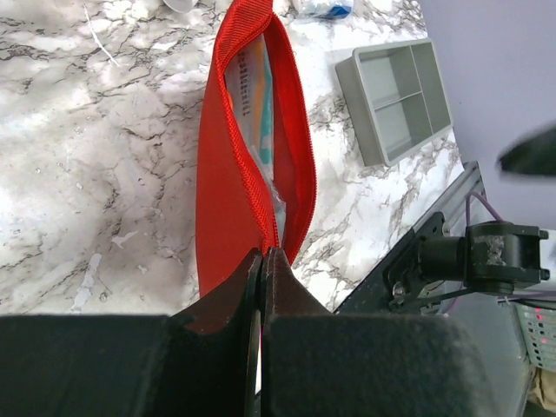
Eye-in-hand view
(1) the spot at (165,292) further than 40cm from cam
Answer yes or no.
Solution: No
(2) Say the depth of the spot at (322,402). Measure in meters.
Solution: 0.03m or so.
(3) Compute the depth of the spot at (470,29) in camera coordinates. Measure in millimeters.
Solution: Roughly 582mm.
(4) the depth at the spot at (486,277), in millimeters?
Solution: Close to 404mm.
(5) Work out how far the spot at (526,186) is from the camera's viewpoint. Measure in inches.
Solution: About 25in.
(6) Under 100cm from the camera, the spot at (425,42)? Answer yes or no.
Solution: Yes
